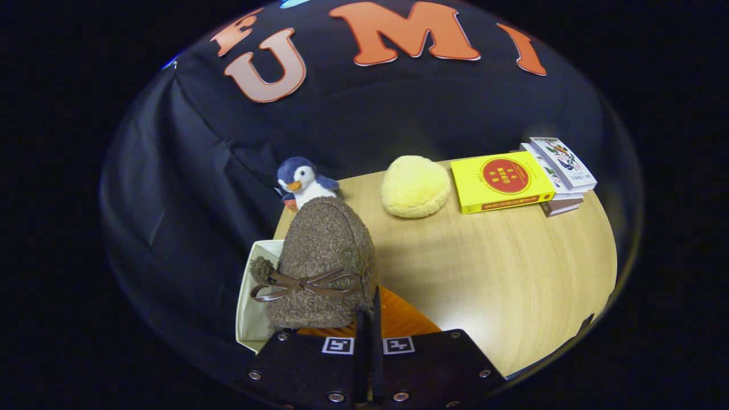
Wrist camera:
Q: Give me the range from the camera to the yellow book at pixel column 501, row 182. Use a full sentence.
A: The z-distance from the camera to the yellow book at pixel column 501, row 182 is 37.8 cm.
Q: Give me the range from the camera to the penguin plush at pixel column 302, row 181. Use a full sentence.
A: The z-distance from the camera to the penguin plush at pixel column 302, row 181 is 42.9 cm.
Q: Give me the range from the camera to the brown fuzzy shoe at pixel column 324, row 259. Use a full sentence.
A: The z-distance from the camera to the brown fuzzy shoe at pixel column 324, row 259 is 12.3 cm.
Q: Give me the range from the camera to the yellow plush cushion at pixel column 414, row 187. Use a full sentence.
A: The z-distance from the camera to the yellow plush cushion at pixel column 414, row 187 is 37.8 cm.
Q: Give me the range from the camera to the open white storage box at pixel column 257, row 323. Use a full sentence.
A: The z-distance from the camera to the open white storage box at pixel column 257, row 323 is 25.0 cm.
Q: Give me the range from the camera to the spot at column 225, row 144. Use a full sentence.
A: The z-distance from the camera to the spot at column 225, row 144 is 59.7 cm.
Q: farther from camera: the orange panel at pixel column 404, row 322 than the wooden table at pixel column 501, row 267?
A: nope
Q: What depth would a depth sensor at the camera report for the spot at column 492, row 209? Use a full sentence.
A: The camera sees the spot at column 492, row 209 at a depth of 38.8 cm.
